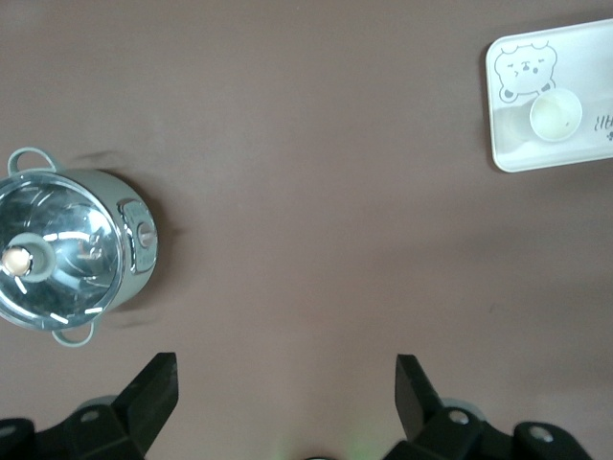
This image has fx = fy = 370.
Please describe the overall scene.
A plain brownish surface is viewed from above, with a pale electric pot with a transparent lid at the left and a white tray holding a small white cup at the upper right. Two black gripper fingers extend into view along the bottom edge.
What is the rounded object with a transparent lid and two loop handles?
A pale electric cooking pot.
Find the distance between the tray located at (516, 144) and the camera.
around 632 mm
Which is further into the scene, the spot at pixel (187, 312) or the spot at pixel (34, 221)?
the spot at pixel (187, 312)
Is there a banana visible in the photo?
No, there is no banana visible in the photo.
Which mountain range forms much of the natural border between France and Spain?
The Pyrenees form much of the natural border between France and Spain.
Tell me the distance from the camera to the spot at pixel (111, 100).
around 642 mm
The spot at pixel (531, 339): less than 500 mm from camera?
no
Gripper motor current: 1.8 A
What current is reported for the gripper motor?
The reported gripper motor current is 1.8 A.
